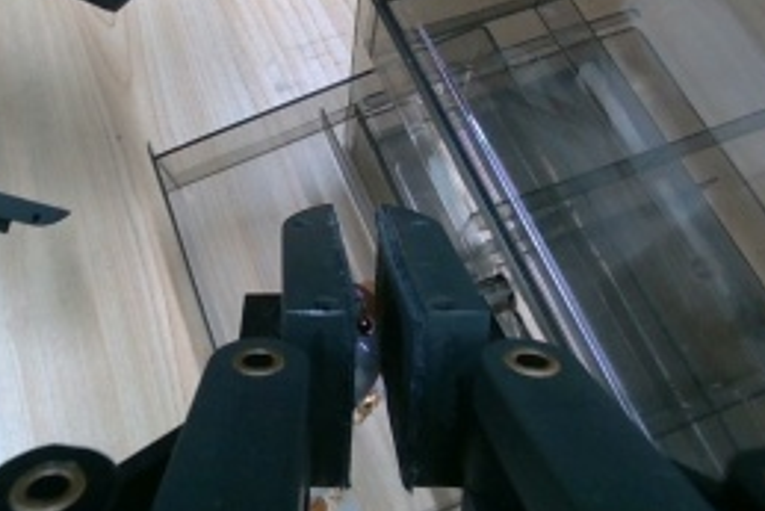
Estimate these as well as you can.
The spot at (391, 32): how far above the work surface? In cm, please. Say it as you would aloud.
Ten centimetres.
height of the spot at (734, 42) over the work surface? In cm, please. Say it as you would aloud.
Eight centimetres.
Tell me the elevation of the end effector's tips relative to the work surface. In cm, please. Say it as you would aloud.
Sixteen centimetres.
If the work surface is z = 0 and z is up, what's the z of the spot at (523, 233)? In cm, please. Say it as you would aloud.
Eleven centimetres.
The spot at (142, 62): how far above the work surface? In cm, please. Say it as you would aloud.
Zero centimetres.
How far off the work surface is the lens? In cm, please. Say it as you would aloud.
Twenty-six centimetres.
